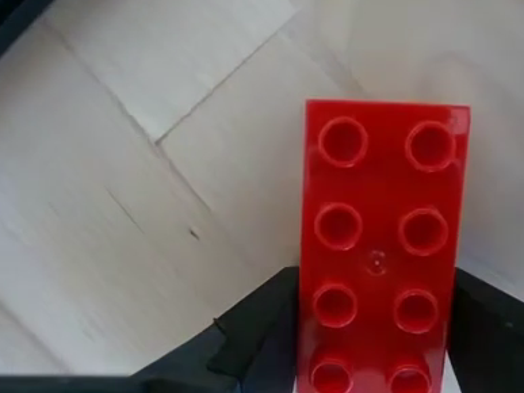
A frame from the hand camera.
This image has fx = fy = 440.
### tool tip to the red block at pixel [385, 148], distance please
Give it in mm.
I'd put it at 43 millimetres.

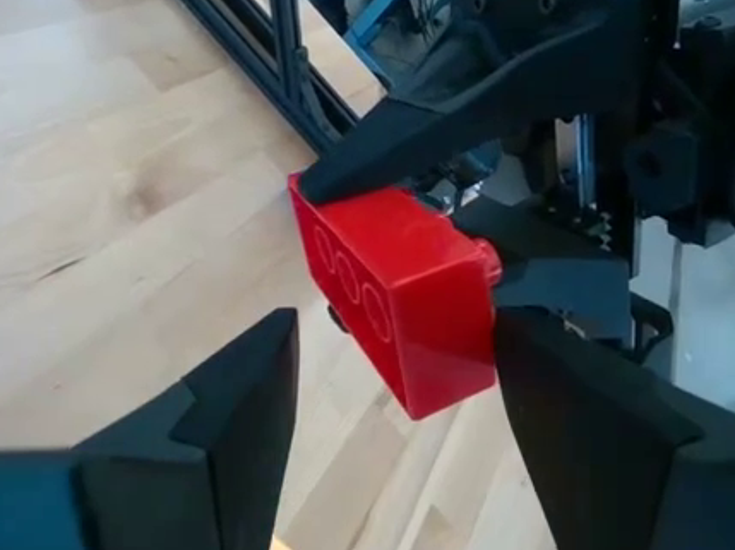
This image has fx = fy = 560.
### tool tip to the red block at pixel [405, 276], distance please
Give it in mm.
I'd put it at 15 millimetres.

